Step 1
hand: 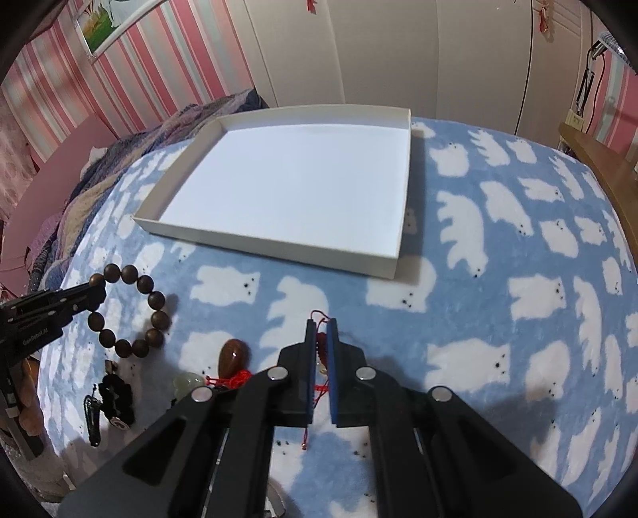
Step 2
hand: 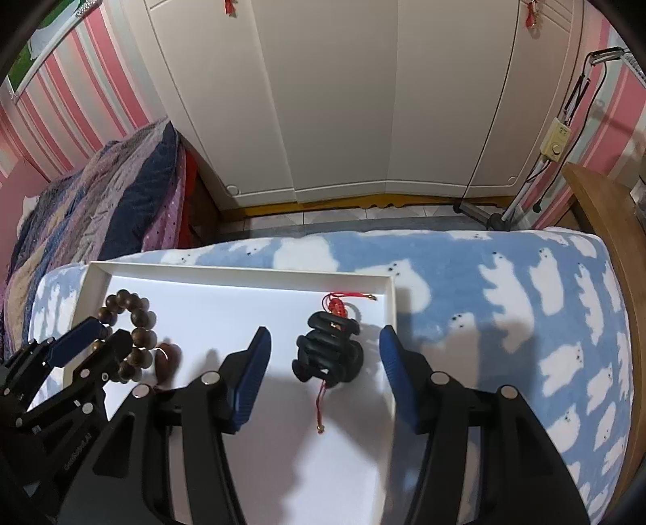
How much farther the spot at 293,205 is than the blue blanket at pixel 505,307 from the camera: ninety-nine centimetres.
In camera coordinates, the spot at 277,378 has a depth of seventeen centimetres.
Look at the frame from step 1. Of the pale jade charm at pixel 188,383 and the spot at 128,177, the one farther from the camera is the spot at 128,177.
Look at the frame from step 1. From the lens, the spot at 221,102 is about one hundred eighteen centimetres away.
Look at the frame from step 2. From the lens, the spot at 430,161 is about ninety-one centimetres away.
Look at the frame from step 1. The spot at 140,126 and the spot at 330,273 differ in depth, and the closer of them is the spot at 330,273.
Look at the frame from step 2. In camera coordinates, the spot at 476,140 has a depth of seventy-seven centimetres.
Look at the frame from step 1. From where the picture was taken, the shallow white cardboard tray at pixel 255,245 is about twenty-one centimetres away.
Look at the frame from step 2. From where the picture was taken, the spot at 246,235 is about one hundred nineteen centimetres away.
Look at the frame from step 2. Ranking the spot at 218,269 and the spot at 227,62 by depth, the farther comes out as the spot at 227,62.
